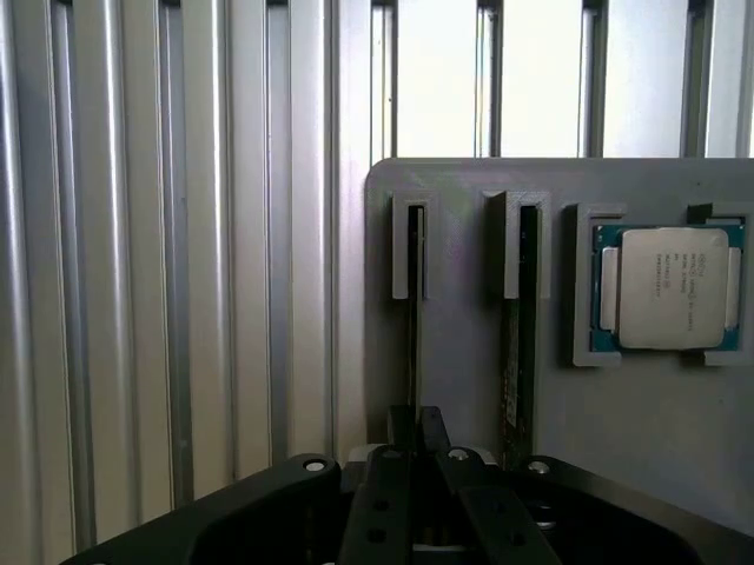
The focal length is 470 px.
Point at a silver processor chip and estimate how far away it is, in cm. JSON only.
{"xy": [674, 267], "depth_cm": 15.7}
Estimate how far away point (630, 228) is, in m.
0.158
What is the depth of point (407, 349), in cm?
17.5
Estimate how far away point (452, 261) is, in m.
0.171
